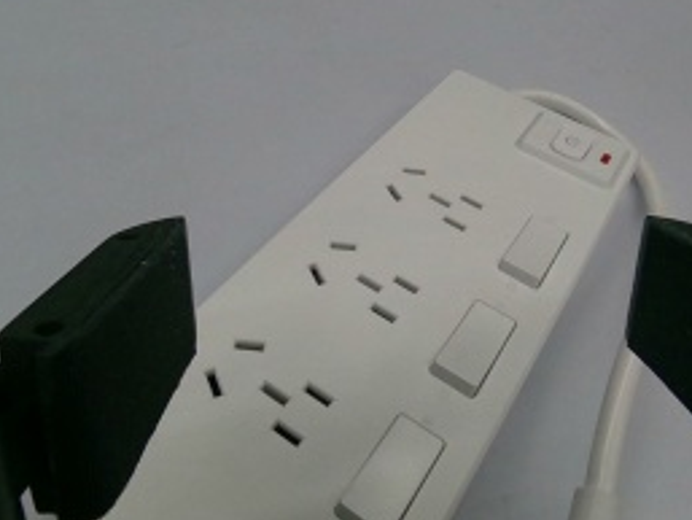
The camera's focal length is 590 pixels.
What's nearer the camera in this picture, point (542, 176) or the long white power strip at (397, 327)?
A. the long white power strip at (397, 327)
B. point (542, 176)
A
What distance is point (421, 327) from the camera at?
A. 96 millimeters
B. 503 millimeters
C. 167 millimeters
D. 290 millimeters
C
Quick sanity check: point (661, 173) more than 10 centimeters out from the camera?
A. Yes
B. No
A
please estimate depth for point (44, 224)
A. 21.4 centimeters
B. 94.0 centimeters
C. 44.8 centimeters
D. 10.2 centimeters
A
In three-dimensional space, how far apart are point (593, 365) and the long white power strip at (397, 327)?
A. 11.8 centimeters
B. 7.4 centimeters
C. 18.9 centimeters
B
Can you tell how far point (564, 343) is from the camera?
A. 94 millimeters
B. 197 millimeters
B
